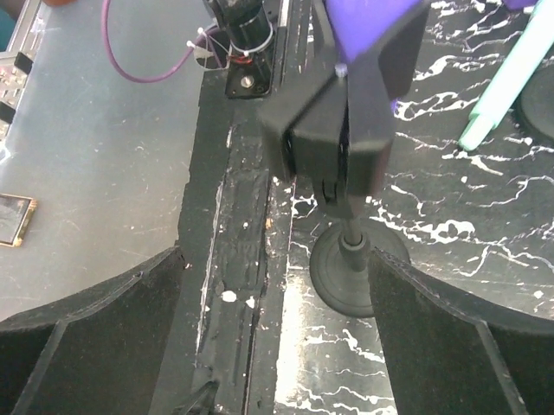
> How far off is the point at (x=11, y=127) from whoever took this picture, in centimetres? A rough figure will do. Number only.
61
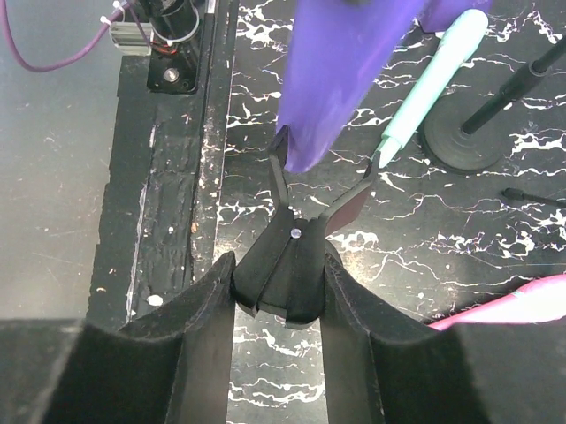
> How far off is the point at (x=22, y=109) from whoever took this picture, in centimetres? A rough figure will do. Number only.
48
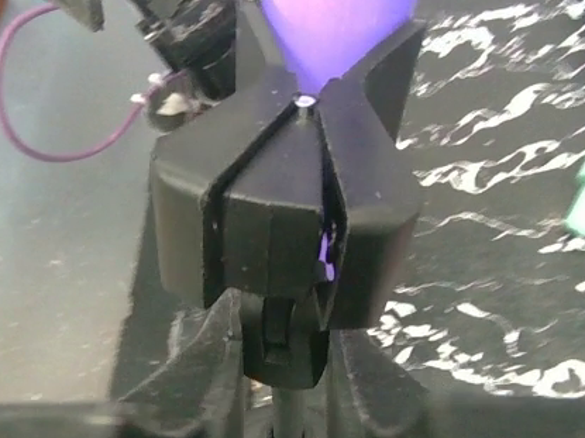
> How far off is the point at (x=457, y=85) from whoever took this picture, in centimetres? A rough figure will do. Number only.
46
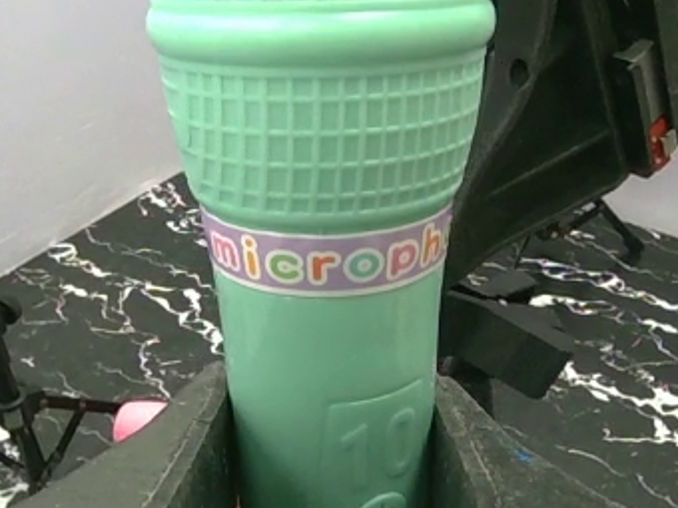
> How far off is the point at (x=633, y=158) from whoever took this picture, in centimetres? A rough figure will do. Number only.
27
